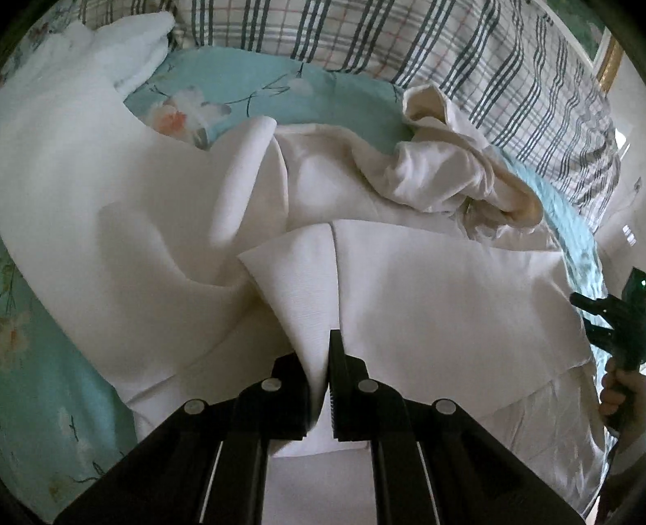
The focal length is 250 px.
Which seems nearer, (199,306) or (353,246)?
(199,306)

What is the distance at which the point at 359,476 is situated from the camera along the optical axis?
10.1 centimetres

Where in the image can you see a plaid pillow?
(447,50)

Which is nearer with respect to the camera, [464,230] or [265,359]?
[265,359]

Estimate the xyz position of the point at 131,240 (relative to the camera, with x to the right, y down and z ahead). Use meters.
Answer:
(-0.116, -0.015, 0.121)

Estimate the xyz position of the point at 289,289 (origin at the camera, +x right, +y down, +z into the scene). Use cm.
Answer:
(-1.4, 1.2, 10.9)

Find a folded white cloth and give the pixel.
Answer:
(132, 37)

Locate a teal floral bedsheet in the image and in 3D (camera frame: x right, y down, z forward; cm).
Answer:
[283, 91], at (-4.7, -21.0, 25.4)

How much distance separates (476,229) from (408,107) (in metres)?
0.168

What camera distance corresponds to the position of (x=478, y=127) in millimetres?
347

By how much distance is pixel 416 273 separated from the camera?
17.5cm

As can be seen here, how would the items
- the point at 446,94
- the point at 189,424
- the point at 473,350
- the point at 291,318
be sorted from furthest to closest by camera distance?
the point at 446,94
the point at 473,350
the point at 291,318
the point at 189,424

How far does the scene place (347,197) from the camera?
7.83 inches

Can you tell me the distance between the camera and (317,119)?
0.249 metres

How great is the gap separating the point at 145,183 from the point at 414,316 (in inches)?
8.57

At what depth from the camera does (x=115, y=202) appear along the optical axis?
0.433ft

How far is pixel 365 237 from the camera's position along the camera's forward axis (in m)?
0.169

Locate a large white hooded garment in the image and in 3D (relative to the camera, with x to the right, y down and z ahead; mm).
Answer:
[426, 291], at (75, 20, 171)

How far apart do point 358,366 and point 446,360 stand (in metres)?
0.096

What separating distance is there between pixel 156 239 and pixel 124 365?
0.248ft

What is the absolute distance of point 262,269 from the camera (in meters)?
0.113
